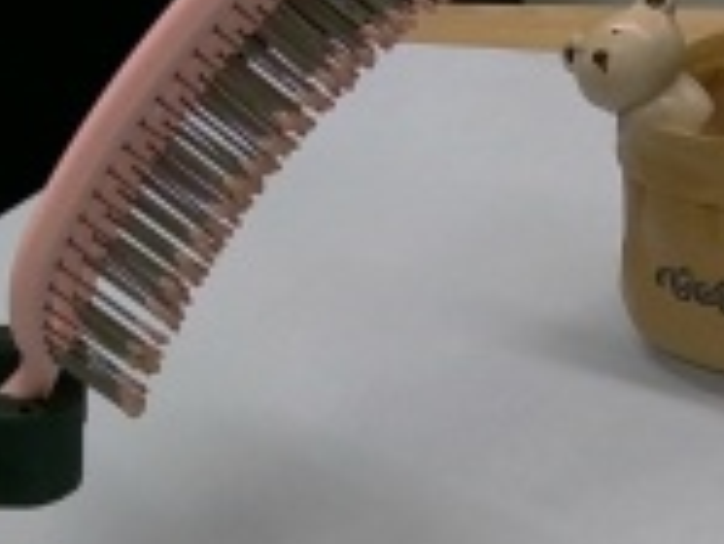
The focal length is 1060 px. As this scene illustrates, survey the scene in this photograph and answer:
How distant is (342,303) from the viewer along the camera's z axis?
1.292ft

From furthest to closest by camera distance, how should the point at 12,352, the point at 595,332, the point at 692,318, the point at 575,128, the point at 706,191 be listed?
1. the point at 575,128
2. the point at 595,332
3. the point at 692,318
4. the point at 706,191
5. the point at 12,352

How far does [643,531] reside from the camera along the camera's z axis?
258mm

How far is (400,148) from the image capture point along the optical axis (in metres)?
0.493

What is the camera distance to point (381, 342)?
364 mm

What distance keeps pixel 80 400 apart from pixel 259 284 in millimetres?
212

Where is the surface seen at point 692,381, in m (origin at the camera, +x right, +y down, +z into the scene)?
(0.094, 0.031, 0.300)

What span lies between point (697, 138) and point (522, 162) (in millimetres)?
189

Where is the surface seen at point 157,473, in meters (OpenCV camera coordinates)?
(-0.066, 0.066, 0.340)

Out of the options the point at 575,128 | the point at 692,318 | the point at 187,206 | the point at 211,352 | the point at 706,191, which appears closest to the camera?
the point at 187,206

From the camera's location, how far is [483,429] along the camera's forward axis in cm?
30.8

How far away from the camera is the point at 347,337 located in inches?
14.65

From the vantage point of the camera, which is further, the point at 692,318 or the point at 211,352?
the point at 211,352

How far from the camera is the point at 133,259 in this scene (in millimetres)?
197

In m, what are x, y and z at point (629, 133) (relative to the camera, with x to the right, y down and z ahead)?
(0.068, -0.035, 0.274)

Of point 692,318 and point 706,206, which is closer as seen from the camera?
point 706,206

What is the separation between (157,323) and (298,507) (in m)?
0.117

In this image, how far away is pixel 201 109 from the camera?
0.607 feet

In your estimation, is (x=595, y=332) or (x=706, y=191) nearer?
(x=706, y=191)

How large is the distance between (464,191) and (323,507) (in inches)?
6.97

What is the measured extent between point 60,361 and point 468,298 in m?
0.191

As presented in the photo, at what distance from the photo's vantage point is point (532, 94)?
1.630ft

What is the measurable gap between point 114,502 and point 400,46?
1.151ft
